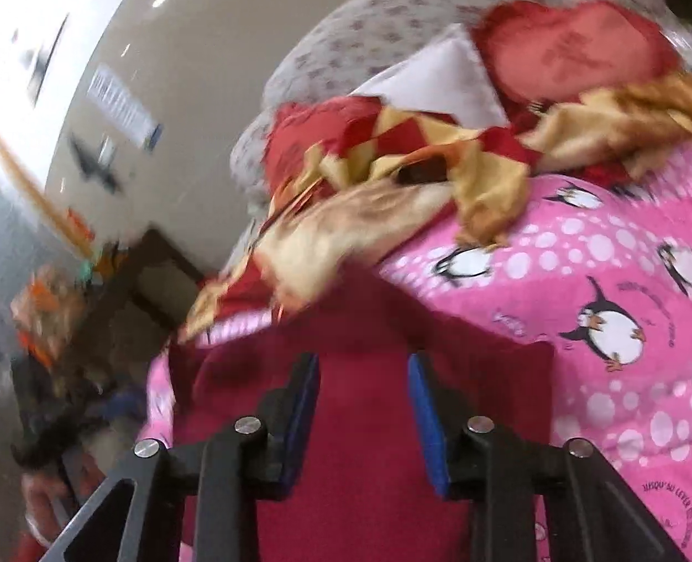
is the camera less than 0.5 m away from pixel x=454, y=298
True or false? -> True
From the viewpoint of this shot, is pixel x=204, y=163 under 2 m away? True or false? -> True
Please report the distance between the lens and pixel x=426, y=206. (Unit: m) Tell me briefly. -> About 0.310 m.
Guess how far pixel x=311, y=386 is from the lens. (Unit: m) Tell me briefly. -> Depth: 0.099 m.
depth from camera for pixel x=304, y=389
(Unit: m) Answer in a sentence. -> It's roughly 0.095 m from the lens.
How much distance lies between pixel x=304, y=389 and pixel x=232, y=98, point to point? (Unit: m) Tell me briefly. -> roughly 1.346 m
